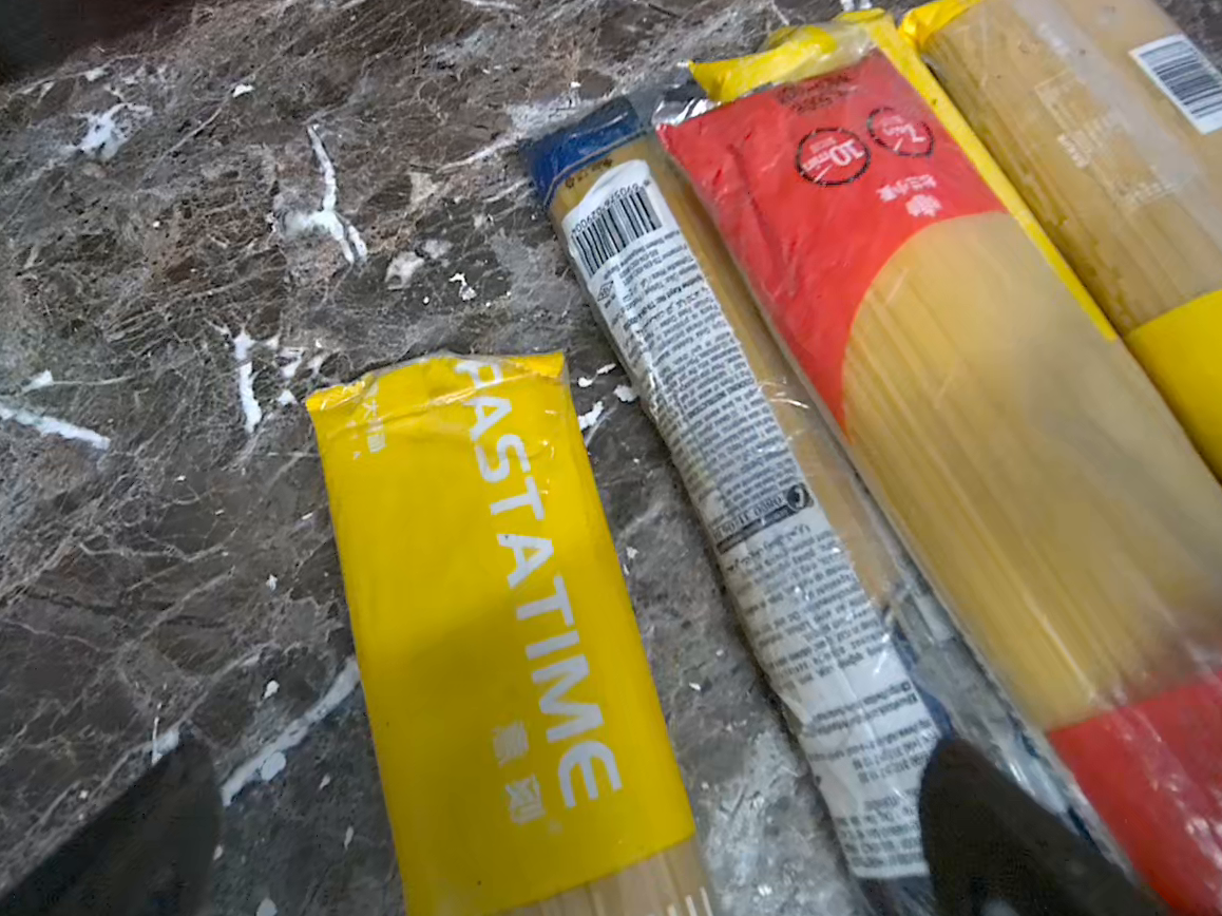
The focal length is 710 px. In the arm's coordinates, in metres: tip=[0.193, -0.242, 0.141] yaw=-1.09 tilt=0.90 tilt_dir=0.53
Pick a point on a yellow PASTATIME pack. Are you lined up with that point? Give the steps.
Yellow PASTATIME pack: pixel (531, 781)
Spot straight below the gripper: (580, 752)
Error right in the picture ≈ -0.013 m
Error up in the picture ≈ -0.007 m
Picture right, in the arm's axes = (cos(yaw), sin(yaw)) = (cos(-1.09), sin(-1.09)) = (0.462, -0.887)
Picture up, in the arm's axes = (-sin(yaw), cos(yaw)) = (0.887, 0.462)
Move = error right × picture right + error up × picture up = -0.013 × (0.462, -0.887) + (-0.007) × (0.887, 0.462) = (-0.012, 0.008) m
Goal = tip + move = (0.193, -0.242) + (-0.012, 0.008) = (0.181, -0.234) m
Distance to move = √((-0.012)² + 0.008²) = 0.014 m
Lined up (within 0.02 m)? 0.014 < 0.02, so yes
